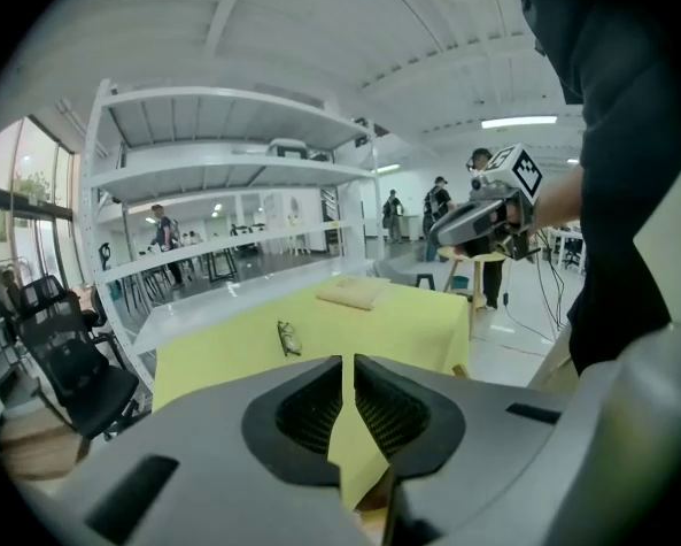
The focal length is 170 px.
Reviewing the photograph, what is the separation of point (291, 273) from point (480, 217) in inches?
58.85

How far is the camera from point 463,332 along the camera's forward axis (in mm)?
474

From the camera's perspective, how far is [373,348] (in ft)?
1.157

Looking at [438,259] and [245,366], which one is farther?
[438,259]

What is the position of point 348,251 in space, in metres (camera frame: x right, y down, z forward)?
(0.098, -0.265, 2.092)

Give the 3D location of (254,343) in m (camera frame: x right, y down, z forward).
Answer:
(-0.223, 0.181, 0.408)

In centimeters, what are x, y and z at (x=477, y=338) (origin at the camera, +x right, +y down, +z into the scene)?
(117.6, 57.3, 121.8)

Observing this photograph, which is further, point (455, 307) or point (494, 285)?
point (494, 285)

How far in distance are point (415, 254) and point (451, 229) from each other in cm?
375.1

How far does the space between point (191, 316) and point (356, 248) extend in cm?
174.9

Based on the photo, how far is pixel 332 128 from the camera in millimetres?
1196

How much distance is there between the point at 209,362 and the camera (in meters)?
0.338

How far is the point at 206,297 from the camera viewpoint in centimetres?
109.1

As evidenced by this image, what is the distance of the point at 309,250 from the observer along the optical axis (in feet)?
14.687

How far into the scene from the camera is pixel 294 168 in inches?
39.78

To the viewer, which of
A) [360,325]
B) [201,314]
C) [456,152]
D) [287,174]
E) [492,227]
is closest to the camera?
[492,227]

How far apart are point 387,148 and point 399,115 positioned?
149.8 centimetres

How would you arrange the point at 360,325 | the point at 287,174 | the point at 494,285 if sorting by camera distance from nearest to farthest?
the point at 360,325
the point at 287,174
the point at 494,285

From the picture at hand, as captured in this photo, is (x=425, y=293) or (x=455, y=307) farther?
(x=425, y=293)

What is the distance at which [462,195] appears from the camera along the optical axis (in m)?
3.651

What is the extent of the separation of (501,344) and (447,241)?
1.612 metres

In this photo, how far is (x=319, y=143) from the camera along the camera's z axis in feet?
4.869

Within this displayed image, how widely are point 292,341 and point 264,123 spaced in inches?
57.77
